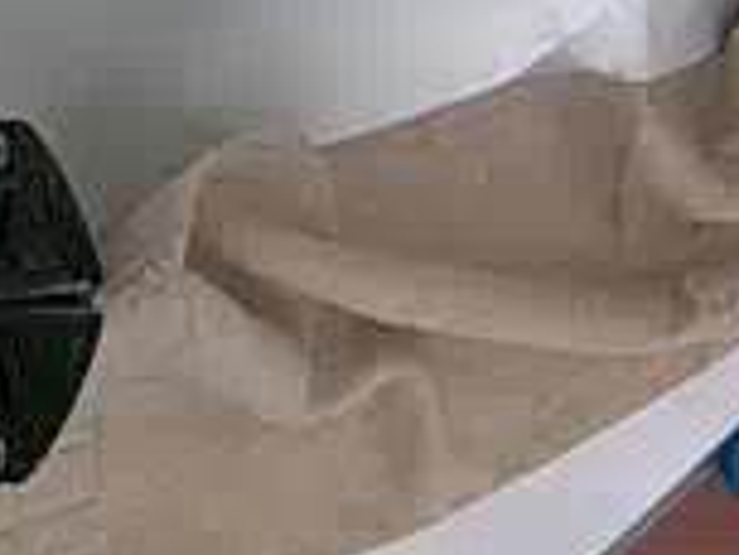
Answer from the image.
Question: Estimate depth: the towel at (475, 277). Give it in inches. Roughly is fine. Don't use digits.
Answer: Seventeen inches

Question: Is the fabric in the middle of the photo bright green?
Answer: No, it's beige

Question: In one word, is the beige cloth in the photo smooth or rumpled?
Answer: Rumpled

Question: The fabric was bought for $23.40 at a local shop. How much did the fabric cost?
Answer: $23.40

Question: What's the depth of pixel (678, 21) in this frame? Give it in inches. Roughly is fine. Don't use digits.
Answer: Eighteen inches

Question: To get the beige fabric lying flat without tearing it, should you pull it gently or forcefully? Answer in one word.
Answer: Gently

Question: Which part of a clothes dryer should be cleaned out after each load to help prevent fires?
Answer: The lint filter

